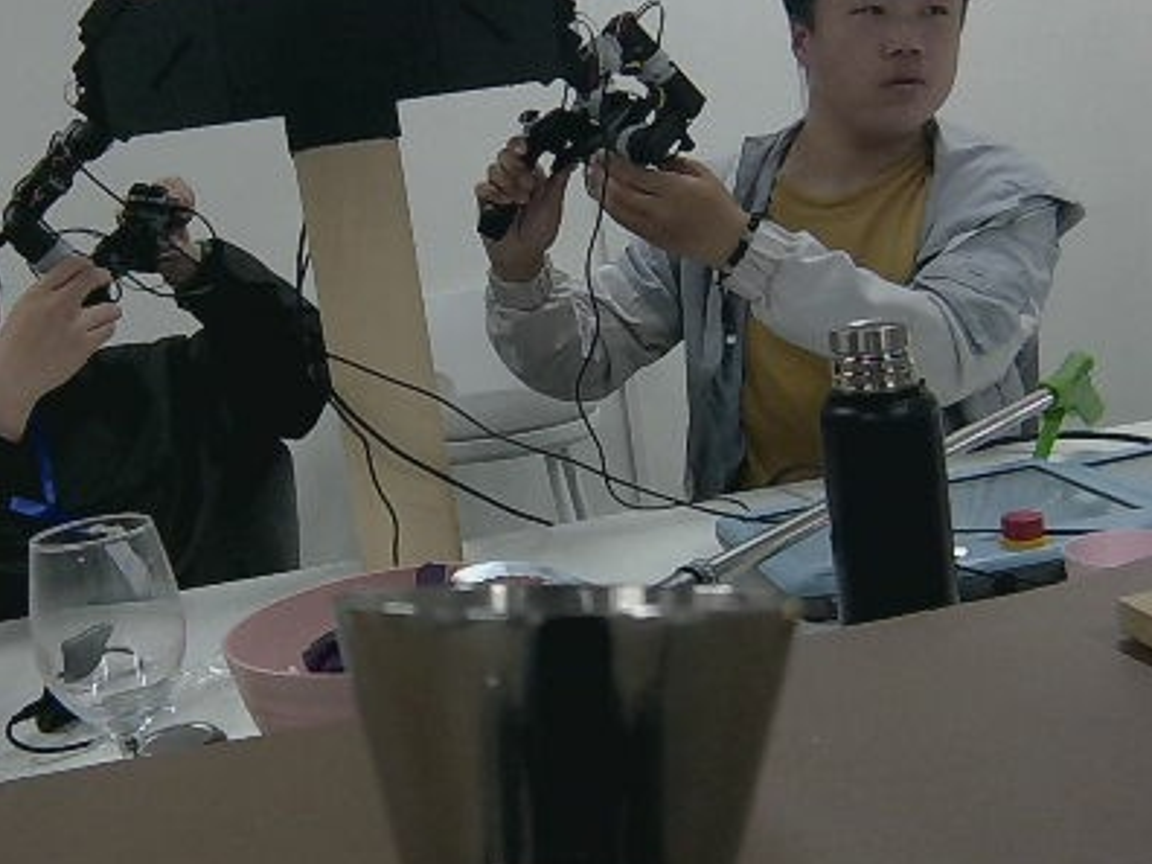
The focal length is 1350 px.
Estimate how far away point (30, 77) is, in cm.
236.6
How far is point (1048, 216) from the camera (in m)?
1.402
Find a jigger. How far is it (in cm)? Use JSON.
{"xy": [565, 737], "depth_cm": 11.7}
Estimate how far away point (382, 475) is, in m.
1.206
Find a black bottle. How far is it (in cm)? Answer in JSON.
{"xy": [882, 432], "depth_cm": 77.8}
